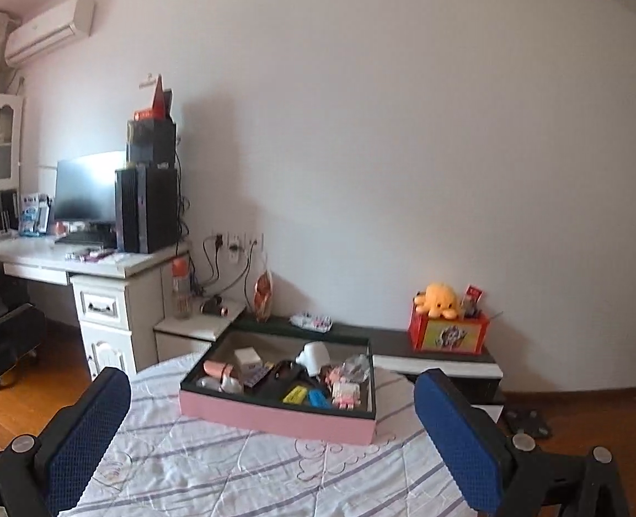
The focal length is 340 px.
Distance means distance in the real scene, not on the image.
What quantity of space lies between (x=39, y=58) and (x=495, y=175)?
9.660ft

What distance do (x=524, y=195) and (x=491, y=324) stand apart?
0.652 metres

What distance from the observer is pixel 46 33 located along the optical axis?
50.07 inches

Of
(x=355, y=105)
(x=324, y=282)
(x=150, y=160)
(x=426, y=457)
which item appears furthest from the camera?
(x=324, y=282)

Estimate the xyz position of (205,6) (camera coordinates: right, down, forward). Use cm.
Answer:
(-53.3, -135.5, 136.8)

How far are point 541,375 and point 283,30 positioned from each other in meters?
2.255

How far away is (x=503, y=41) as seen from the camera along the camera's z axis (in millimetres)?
1263

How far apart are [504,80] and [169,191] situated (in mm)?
1692

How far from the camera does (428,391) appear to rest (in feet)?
0.346

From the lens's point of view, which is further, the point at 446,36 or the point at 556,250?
the point at 556,250

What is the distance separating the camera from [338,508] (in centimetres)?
30.8

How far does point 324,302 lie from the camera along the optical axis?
63.10 inches

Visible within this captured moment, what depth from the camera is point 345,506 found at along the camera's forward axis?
311 millimetres

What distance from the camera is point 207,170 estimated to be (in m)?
1.538

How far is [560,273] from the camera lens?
1.442m

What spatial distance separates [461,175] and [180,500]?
5.048 feet

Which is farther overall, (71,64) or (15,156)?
(15,156)

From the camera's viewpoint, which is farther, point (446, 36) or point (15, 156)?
point (15, 156)

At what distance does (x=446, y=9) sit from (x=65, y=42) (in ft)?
7.418

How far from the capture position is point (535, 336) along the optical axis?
59.73 inches

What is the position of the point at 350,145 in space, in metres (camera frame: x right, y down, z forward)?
(0.154, -0.501, 1.455)

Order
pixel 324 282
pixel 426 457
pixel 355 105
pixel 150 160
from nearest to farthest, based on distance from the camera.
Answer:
pixel 426 457 → pixel 150 160 → pixel 355 105 → pixel 324 282

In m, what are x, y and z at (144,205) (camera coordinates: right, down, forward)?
(-0.694, -0.223, 1.242)
